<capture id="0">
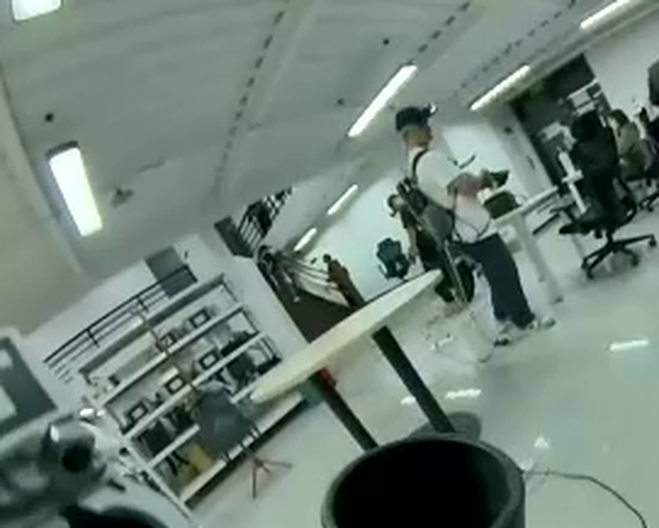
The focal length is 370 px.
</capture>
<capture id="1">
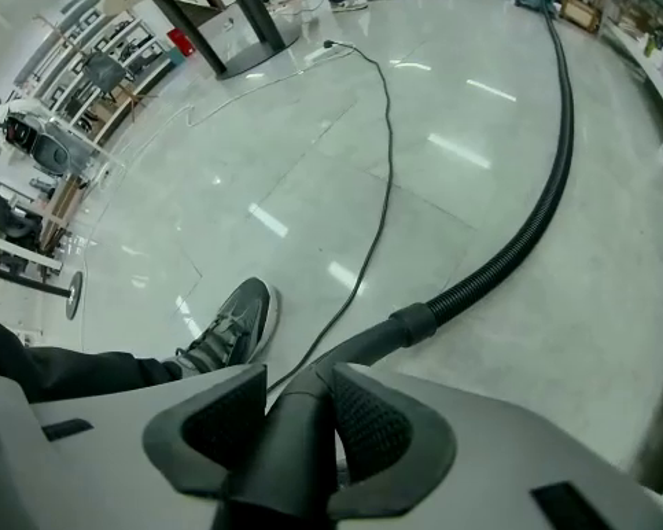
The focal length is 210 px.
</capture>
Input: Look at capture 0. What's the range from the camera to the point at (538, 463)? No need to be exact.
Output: Looks like 1.1 metres.
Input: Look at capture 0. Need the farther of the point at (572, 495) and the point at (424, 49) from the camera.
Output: The point at (424, 49) is further.
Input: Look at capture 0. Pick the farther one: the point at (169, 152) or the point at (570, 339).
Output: The more distant is the point at (169, 152).
